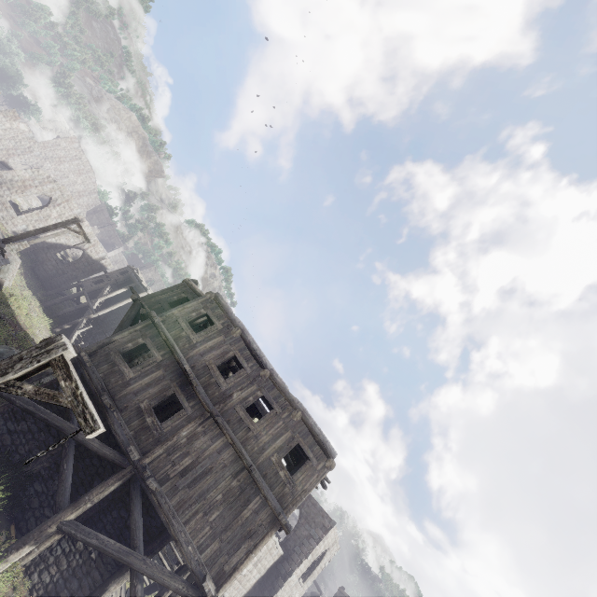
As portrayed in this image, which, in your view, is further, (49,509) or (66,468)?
(49,509)

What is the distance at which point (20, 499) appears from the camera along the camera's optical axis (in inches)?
412

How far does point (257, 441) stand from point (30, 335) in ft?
68.0

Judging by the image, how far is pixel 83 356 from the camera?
10773mm

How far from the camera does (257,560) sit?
2092 centimetres

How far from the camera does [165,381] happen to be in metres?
11.6

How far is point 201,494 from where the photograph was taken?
403 inches

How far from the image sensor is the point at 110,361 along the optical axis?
37.3 feet

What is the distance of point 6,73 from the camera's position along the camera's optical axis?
69562 millimetres

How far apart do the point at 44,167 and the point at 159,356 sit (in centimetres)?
5739

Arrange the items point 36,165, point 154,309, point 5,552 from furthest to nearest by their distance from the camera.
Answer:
point 36,165, point 154,309, point 5,552

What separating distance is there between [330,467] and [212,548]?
479 cm

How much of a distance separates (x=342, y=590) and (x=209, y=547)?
3538cm

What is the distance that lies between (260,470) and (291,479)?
1.21 metres

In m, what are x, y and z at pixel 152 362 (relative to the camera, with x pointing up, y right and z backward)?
(-2.52, -5.75, -11.77)

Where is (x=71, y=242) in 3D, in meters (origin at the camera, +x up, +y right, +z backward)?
(6.86, -28.08, -36.91)

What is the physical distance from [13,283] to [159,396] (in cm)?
2425

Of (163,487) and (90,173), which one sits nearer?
(163,487)

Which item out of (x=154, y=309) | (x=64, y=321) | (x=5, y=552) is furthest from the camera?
(x=64, y=321)

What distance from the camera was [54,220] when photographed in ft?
117

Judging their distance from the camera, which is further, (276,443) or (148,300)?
(148,300)

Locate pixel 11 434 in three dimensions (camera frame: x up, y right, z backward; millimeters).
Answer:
(-5090, -10758, -11195)

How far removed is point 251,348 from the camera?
523 inches
